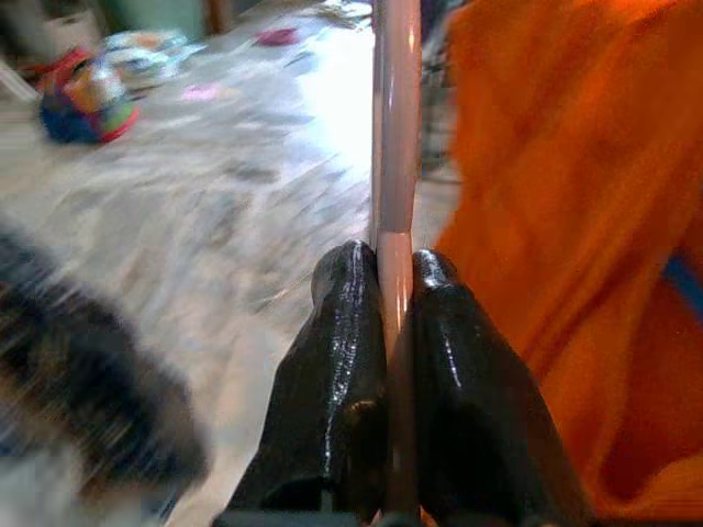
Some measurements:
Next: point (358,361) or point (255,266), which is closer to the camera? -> Point (358,361).
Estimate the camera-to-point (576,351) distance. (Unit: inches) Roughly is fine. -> 9 inches.
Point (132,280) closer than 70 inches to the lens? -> Yes.
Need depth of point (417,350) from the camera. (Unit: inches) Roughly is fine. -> 3 inches.
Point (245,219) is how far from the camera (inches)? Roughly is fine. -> 48 inches.
